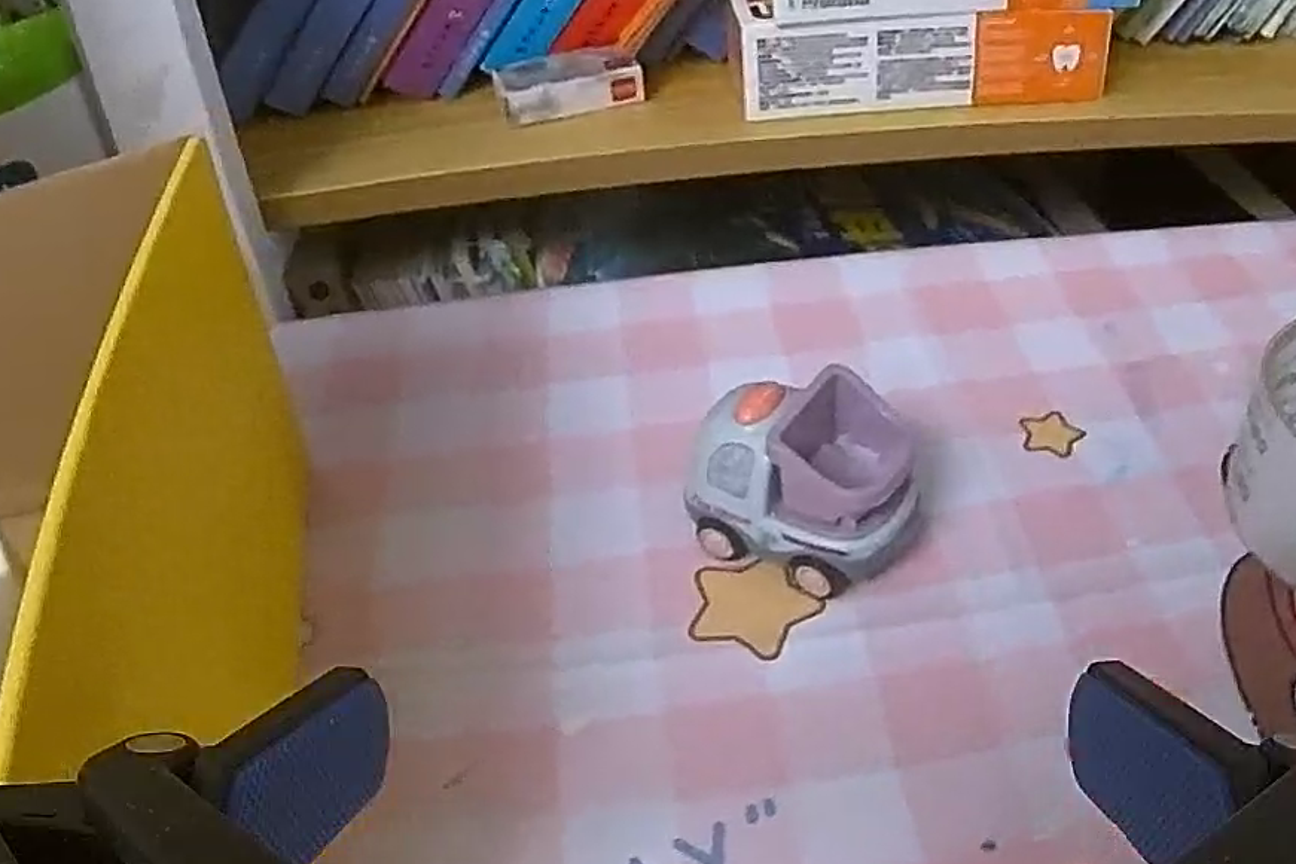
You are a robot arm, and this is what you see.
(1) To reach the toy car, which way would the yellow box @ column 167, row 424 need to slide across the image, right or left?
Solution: right
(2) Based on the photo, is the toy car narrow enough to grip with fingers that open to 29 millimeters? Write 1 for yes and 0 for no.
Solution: 0
